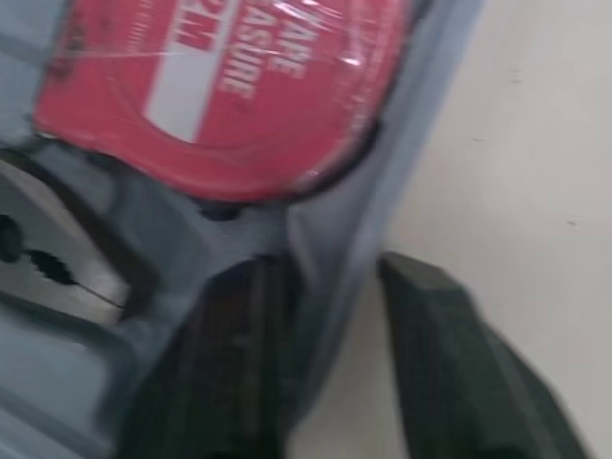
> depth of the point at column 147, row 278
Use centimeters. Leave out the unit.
10.4
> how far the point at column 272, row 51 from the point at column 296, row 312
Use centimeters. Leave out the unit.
4.2
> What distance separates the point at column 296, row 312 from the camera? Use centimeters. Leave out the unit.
8.7
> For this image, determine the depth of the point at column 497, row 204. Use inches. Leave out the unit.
4.0
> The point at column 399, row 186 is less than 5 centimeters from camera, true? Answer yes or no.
No.
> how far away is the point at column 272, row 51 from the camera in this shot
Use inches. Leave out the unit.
3.3
